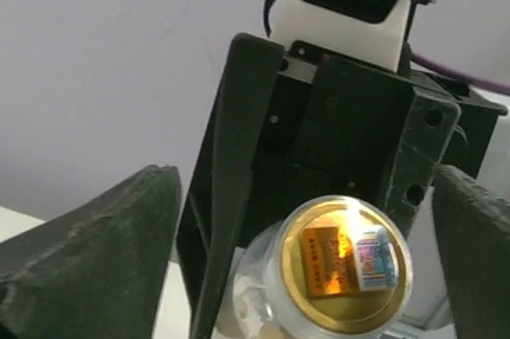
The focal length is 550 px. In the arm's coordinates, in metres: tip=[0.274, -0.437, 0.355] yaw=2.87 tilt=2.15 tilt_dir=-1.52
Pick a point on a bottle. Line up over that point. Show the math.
Bottle: pixel (321, 281)
Spot straight below the gripper: (286, 206)
Offset right in the picture ≈ 0.014 m
Offset up in the picture ≈ -0.015 m
Picture right, in the arm's axes = (cos(yaw), sin(yaw)) = (cos(2.87), sin(2.87)) = (-0.963, 0.268)
Picture up, in the arm's axes = (-sin(yaw), cos(yaw)) = (-0.268, -0.963)
Move = offset right × picture right + offset up × picture up = 0.014 × (-0.963, 0.268) + (-0.015) × (-0.268, -0.963) = (-0.009, 0.018) m
Target = tip + move = (0.274, -0.437) + (-0.009, 0.018) = (0.265, -0.419) m
Length of the move = √((-0.009)² + 0.018²) = 0.02012 m
Already lined up (within 0.02 m)? 0.02012 ≥ 0.02, so no
